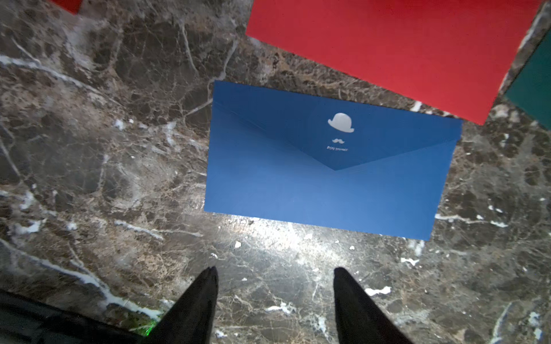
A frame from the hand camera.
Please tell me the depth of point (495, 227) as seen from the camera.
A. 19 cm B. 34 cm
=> A
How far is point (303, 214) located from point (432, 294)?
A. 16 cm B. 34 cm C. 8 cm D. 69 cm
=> A
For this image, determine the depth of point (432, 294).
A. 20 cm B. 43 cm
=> A
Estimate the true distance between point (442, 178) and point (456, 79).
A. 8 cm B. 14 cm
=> A
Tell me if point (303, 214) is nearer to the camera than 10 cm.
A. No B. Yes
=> A
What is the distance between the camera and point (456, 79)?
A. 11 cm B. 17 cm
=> B
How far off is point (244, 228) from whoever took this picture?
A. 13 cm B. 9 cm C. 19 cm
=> C
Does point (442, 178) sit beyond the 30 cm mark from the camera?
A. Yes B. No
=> B
